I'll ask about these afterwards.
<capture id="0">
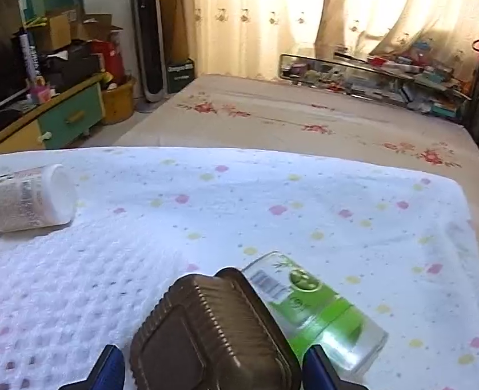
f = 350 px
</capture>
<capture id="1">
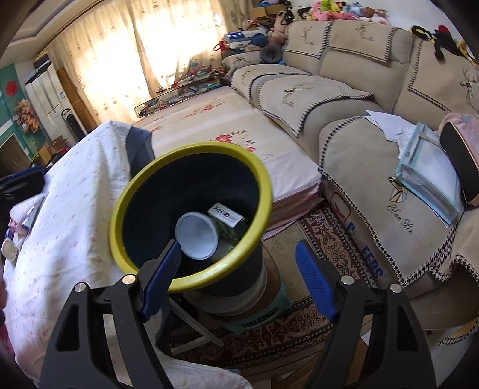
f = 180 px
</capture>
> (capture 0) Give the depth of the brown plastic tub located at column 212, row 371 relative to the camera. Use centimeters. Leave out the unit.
10.6
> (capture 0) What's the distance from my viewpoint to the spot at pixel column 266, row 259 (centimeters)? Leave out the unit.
16.7
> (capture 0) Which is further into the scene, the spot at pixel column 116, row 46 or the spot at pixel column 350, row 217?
spot at pixel column 116, row 46
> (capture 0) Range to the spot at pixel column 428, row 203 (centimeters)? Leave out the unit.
25.5
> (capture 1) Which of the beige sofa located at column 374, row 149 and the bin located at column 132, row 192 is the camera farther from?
beige sofa
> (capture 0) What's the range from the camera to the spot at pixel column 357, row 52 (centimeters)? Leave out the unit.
239.2
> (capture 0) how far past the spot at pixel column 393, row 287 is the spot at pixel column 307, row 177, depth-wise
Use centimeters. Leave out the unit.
6.7
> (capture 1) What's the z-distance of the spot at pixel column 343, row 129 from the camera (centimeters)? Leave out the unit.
59.6
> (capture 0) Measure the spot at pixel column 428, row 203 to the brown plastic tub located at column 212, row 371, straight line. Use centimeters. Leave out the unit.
22.7
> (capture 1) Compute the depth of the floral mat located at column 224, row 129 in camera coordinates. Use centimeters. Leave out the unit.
130.4
